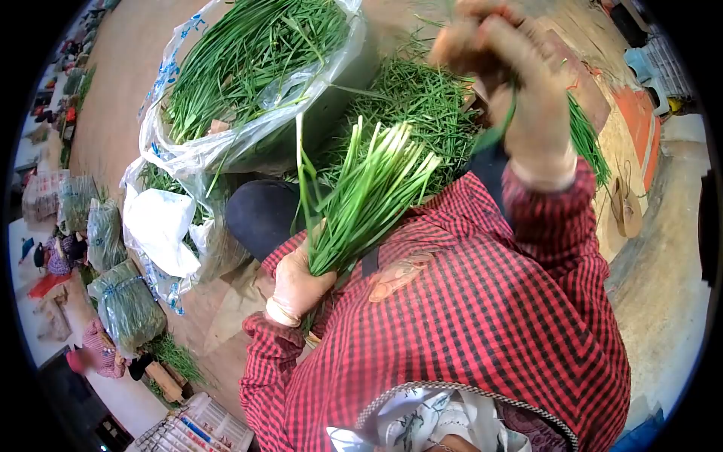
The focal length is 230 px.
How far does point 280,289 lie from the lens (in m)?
0.316

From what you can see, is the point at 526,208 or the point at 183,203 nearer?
the point at 526,208

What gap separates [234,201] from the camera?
0.365m

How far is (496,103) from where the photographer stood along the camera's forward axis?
14.2cm

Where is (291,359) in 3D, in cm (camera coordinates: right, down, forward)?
(-11.1, 19.9, 30.1)

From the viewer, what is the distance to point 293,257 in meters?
0.314

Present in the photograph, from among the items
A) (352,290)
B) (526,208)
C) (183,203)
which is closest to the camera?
(526,208)

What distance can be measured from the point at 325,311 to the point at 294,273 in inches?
4.60

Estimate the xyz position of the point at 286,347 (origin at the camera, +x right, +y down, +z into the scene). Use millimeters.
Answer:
(-117, 177, 299)

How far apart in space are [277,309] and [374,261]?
168 mm

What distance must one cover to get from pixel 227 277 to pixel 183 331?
797 millimetres

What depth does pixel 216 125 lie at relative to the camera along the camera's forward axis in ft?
1.163

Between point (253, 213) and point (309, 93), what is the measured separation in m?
0.236

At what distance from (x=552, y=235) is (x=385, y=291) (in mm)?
192

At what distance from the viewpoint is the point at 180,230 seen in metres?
0.435

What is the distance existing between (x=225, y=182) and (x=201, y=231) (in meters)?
0.167

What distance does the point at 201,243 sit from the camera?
43.7cm

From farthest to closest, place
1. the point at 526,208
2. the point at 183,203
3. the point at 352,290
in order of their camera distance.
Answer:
1. the point at 183,203
2. the point at 352,290
3. the point at 526,208

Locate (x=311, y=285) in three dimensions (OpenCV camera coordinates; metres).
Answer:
(-0.073, 0.079, 0.311)

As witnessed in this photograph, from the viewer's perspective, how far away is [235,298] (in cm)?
90.3

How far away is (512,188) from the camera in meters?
0.194

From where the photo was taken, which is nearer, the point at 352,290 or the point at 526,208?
the point at 526,208
